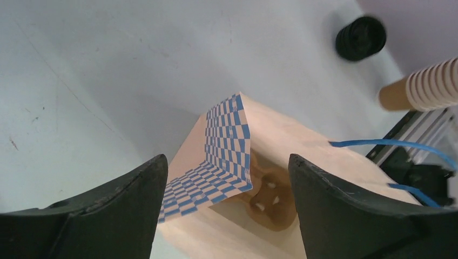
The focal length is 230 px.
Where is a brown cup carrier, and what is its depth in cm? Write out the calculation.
Pixel: (268, 200)
Endpoints: (252, 219), (282, 168)
Apparent size = sqrt((282 - 252)^2 + (219 - 168)^2) = 59 px
True size ≈ 11.4 cm
Distance from the camera = focal length * true size / apparent size = 230 * 11.4 / 59 = 44.4 cm
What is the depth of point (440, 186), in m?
0.42
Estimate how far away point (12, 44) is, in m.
0.37
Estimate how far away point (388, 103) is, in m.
0.55
